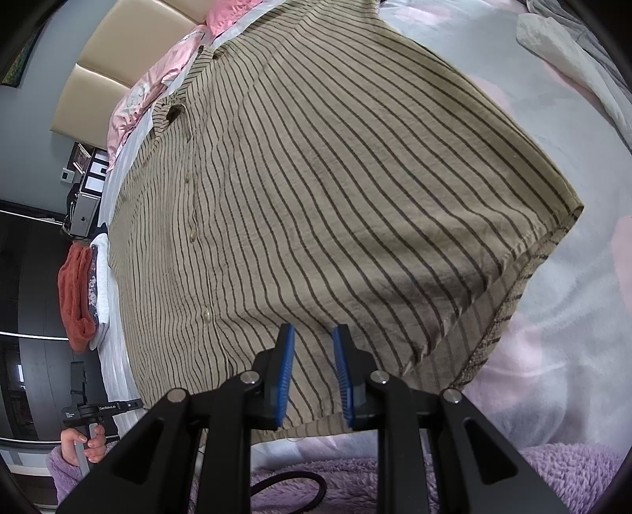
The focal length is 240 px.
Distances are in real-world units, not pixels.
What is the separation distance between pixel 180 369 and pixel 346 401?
284mm

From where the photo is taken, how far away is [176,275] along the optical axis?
0.283m

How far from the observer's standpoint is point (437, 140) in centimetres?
13.9

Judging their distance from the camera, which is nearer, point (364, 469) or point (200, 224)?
point (364, 469)

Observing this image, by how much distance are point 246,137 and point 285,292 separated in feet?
0.592

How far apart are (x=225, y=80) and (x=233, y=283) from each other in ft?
1.080

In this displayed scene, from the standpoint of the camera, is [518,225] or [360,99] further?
[360,99]

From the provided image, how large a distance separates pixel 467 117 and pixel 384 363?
18.4cm

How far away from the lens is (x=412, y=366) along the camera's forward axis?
0.139 m

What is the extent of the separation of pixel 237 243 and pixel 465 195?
0.197m

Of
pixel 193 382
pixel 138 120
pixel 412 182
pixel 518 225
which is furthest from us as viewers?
pixel 138 120

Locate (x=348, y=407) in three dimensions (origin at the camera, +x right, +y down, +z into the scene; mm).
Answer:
(11, 46, 71)

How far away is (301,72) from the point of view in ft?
0.695

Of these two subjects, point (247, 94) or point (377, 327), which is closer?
point (377, 327)

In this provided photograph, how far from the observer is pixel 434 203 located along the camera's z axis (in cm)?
13.7

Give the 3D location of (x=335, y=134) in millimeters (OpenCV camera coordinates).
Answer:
(18, -112, 181)

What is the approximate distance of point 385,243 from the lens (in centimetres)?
15.2

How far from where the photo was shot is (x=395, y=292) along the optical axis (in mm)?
145

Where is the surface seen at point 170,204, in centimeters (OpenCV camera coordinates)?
(-21.2, -9.4, 30.7)

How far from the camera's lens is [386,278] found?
149 mm

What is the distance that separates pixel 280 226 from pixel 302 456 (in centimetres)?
21.5

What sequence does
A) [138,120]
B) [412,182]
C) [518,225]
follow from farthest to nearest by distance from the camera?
[138,120] → [412,182] → [518,225]

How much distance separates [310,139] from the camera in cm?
19.4
